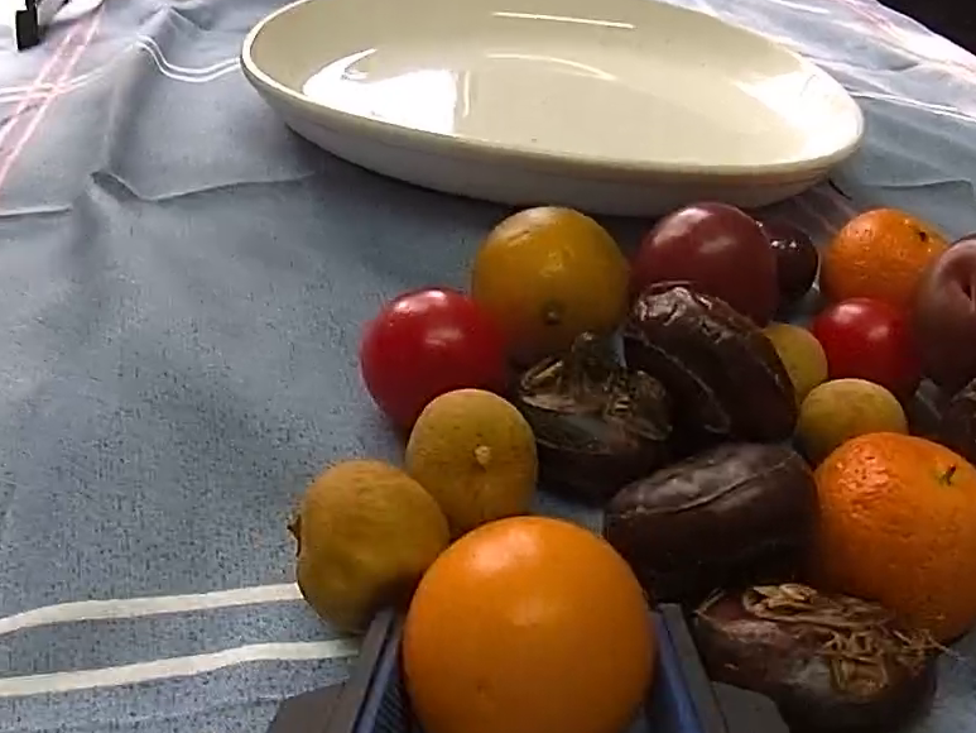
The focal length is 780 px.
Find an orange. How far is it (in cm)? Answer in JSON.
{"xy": [525, 633], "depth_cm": 9.9}
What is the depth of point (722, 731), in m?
0.087
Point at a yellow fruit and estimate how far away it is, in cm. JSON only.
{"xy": [371, 530], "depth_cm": 11.8}
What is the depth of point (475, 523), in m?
0.132
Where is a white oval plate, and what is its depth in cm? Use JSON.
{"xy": [476, 85], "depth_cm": 32.2}
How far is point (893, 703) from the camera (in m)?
0.101
